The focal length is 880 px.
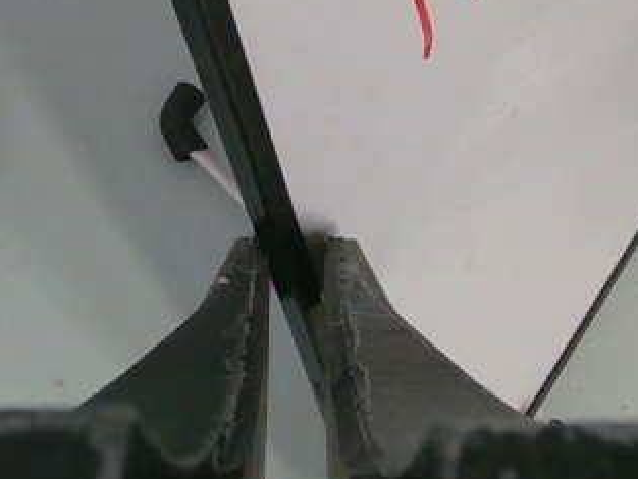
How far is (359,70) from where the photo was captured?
0.136m

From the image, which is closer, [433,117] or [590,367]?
[433,117]

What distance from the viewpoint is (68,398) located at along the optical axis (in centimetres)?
24.8

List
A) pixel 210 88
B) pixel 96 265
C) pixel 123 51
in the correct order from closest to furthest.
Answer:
pixel 210 88 → pixel 96 265 → pixel 123 51

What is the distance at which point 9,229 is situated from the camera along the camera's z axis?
10.07 inches

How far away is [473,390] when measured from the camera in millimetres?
86

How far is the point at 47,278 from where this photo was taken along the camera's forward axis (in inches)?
10.06

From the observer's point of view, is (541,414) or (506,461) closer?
(506,461)

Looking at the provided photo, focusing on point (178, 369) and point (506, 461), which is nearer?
point (506, 461)

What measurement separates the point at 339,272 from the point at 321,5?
0.038m

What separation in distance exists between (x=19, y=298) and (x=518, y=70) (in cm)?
15.4

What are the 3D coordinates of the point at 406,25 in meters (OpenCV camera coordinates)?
(0.014, -0.035, 0.142)

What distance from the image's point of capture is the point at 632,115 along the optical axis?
252 millimetres

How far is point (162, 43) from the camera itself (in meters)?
0.291

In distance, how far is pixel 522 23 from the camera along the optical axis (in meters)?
0.176

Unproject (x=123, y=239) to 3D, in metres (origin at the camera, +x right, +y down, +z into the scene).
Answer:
(-0.059, 0.000, 0.267)

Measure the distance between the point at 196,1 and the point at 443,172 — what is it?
0.249 feet

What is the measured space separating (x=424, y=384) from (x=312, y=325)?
0.047 m

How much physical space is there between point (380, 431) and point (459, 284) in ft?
0.402

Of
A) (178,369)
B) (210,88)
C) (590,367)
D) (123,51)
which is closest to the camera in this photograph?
(178,369)

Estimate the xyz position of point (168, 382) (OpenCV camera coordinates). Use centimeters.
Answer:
(-1.5, 1.4, 8.7)

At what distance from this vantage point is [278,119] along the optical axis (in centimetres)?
12.4

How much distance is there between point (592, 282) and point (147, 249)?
0.446 ft
